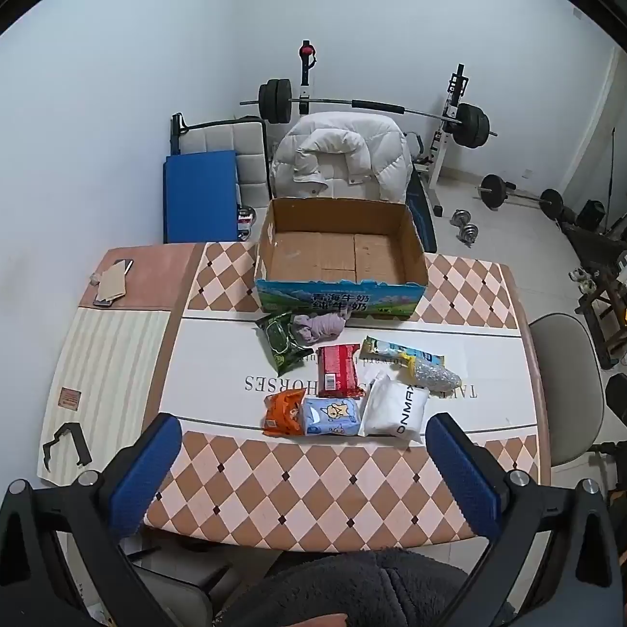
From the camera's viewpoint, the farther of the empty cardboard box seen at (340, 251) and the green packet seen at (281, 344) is the empty cardboard box.
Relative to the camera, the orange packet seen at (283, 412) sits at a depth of 47.6cm.
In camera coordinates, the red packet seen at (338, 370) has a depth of 52.7cm.
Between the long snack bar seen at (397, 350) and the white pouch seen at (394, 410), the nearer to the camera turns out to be the white pouch.
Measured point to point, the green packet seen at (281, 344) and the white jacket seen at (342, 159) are 88.3cm apart.
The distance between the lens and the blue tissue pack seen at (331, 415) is 47.8cm.
